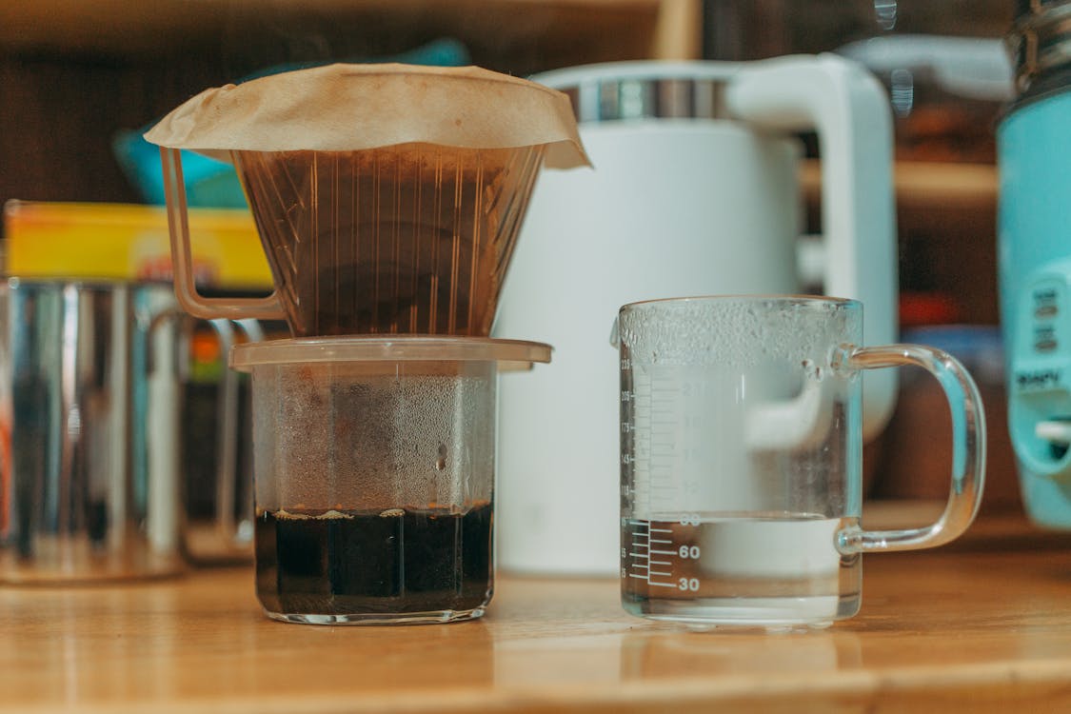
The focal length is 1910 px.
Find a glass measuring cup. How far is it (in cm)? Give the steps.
Position in the image: (763, 459)
Opposite edges: (669, 617), (853, 302)
Apparent size = √((853 - 669)² + (617 - 302)²) = 365 px
Real size ≈ 12.7 cm
Distance from the camera = focal length · real size / apparent size = 1910 · 12.7 / 365 = 66.5 cm
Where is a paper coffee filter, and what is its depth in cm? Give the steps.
Position in the image: (376, 112)
Opposite edges: (145, 135), (572, 112)
Apparent size = √((572 - 145)² + (135 - 112)²) = 428 px
Real size ≈ 14.6 cm
Distance from the camera = focal length · real size / apparent size = 1910 · 14.6 / 428 = 65.2 cm
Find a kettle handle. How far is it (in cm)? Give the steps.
Position in the image: (844, 186)
Opposite edges: (803, 57), (882, 426)
Apparent size = √((882 - 803)² + (426 - 57)²) = 377 px
Real size ≈ 16.2 cm
Distance from the camera = focal length · real size / apparent size = 1910 · 16.2 / 377 = 82.1 cm
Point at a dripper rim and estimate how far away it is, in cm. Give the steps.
Position in the image: (386, 351)
Opposite edges: (232, 351), (550, 348)
Apparent size = √((550 - 232)² + (351 - 348)²) = 318 px
Real size ≈ 11.2 cm
Distance from the camera = focal length · real size / apparent size = 1910 · 11.2 / 318 = 67.3 cm
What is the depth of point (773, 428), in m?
0.664
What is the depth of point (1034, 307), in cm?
80.8
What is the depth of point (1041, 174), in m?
0.812
